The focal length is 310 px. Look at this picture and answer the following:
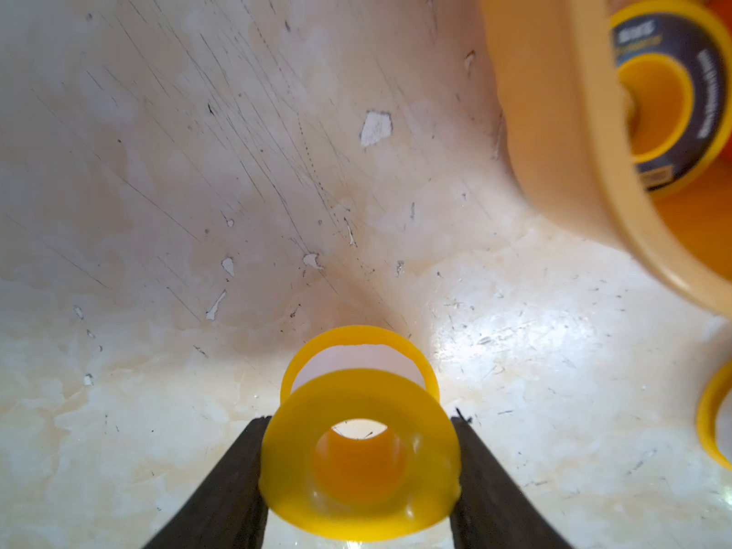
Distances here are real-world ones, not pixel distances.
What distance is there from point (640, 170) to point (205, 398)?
18.5 cm

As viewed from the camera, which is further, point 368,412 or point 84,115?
point 84,115

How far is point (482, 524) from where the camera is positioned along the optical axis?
0.230 ft

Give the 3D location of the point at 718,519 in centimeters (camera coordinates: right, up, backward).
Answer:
(15.7, -10.2, -14.7)

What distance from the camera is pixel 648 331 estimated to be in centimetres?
13.0

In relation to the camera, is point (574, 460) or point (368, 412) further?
point (574, 460)

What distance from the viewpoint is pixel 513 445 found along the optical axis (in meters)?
0.142

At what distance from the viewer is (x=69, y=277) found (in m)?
0.129

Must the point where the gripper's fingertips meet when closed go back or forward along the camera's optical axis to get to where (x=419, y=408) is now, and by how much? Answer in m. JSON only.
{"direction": "back", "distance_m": 0.019}

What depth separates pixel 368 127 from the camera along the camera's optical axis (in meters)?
0.115

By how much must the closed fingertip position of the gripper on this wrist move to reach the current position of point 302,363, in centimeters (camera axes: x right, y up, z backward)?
(-1.7, 2.0, -0.6)

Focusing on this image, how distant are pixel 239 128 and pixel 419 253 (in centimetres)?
8.4

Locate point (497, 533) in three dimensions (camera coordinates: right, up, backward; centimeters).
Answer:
(2.6, -4.9, -6.4)

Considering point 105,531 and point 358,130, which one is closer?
point 358,130

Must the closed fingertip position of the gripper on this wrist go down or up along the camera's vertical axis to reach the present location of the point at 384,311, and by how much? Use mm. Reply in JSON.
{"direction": "up", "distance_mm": 33}

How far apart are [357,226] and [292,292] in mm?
38

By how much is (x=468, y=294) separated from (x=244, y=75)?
11.8cm

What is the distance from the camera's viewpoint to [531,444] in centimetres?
14.1

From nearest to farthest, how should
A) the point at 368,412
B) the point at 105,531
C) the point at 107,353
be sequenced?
1. the point at 368,412
2. the point at 107,353
3. the point at 105,531

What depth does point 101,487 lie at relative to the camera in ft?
0.495

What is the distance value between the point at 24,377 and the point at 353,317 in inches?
6.24

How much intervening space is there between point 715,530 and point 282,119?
25.2 centimetres

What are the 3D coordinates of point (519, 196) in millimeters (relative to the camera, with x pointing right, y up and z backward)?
(59, 28, -120)

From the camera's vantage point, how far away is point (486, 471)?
0.242 ft

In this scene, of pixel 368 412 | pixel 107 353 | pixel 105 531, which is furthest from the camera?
pixel 105 531

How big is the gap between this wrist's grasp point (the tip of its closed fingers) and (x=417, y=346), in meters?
0.049

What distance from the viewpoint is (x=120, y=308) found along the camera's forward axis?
131 mm
